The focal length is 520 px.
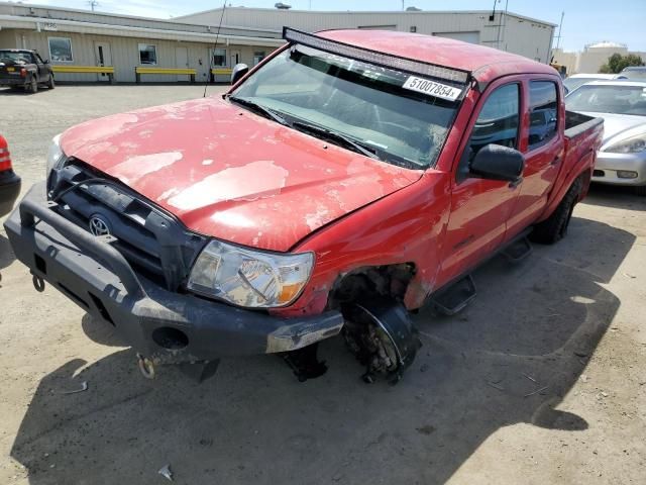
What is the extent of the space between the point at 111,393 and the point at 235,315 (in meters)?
1.21

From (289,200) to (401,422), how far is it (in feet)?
4.63

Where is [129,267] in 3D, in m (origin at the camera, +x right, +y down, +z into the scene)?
(-0.83, 0.11, 2.21)

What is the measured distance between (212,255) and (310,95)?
1758 millimetres

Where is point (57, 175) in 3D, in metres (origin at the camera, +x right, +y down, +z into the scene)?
(-1.47, -0.37, 2.85)

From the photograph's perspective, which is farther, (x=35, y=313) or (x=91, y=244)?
(x=35, y=313)

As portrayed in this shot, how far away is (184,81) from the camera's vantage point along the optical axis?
33281 mm

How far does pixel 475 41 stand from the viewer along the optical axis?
41.1 meters

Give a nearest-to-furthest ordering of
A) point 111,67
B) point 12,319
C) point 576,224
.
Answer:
1. point 12,319
2. point 576,224
3. point 111,67

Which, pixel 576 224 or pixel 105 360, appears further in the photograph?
pixel 576 224

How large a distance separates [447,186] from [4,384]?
2727mm

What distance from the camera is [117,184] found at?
2514 mm

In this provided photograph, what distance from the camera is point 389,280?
3023 millimetres

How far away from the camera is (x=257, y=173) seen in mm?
2557

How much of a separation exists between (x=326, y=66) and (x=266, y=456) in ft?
8.38

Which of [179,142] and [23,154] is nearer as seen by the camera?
[179,142]

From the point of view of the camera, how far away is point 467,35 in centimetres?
4203

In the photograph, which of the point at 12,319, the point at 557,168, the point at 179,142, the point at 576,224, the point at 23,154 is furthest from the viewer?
the point at 23,154

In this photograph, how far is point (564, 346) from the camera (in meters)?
3.76

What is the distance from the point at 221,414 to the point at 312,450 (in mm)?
547

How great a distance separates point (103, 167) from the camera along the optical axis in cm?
261

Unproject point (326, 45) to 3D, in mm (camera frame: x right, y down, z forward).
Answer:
(25, -1409, 3699)

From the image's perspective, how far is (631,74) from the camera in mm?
17453
